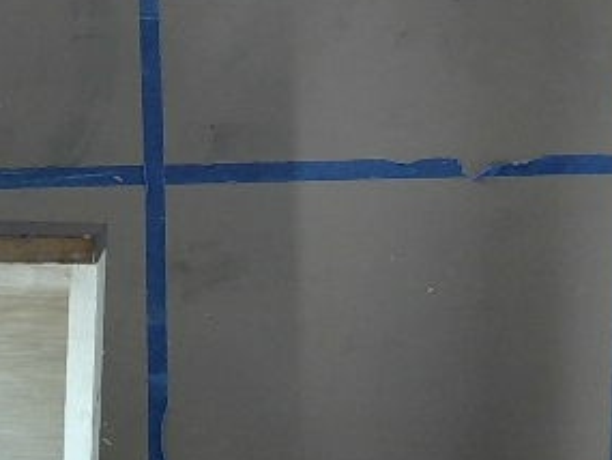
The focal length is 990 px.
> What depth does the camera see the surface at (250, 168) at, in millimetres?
The estimated depth of the surface at (250, 168) from the camera is 494 millimeters.
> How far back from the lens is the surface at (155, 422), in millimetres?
The distance from the camera to the surface at (155, 422) comes out to 510 millimeters.
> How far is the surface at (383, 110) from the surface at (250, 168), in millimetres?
The straight-line distance between the surface at (383, 110) and the surface at (250, 168) is 72 millimeters.
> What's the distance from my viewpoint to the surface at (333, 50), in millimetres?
The distance from the camera to the surface at (333, 50) is 489 millimeters.
